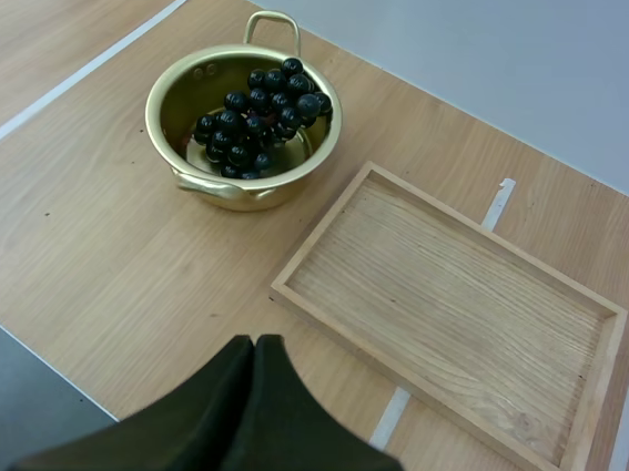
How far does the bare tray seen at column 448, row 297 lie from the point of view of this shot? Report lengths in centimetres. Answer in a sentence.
The camera sees the bare tray seen at column 448, row 297 at a depth of 37.4 centimetres.

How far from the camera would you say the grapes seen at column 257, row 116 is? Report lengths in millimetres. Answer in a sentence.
Seen from the camera, the grapes seen at column 257, row 116 lies at a depth of 385 millimetres.

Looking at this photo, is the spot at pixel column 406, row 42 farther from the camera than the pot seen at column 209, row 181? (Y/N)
Y

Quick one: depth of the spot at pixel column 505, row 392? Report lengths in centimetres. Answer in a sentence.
Seen from the camera, the spot at pixel column 505, row 392 lies at a depth of 34.2 centimetres.

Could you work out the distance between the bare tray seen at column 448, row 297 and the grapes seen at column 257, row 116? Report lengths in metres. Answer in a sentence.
The vector from the bare tray seen at column 448, row 297 to the grapes seen at column 257, row 116 has a length of 0.231 metres.

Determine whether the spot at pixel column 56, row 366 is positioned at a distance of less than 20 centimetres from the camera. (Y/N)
N

